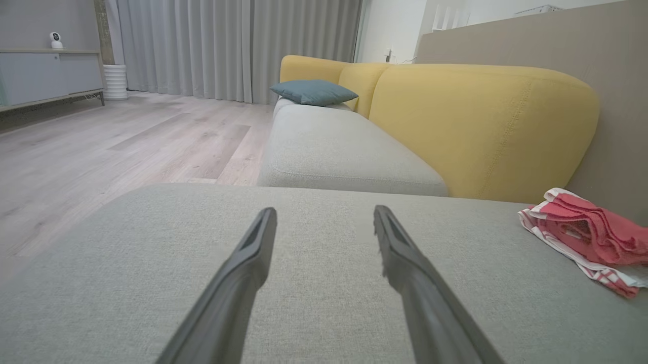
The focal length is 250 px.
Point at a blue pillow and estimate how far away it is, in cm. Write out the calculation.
Pixel: (318, 92)
Edges: (275, 92), (354, 92)
Apparent span = 354 - 275 = 79 px
Real span ≈ 57.2 cm
Distance = focal length · real span / apparent span = 250 · 57.2 / 79 = 181.0 cm
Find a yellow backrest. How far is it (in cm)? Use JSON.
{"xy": [496, 122], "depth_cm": 63.9}
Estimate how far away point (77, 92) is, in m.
2.009
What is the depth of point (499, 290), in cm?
28.7
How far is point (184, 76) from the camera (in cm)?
328.9
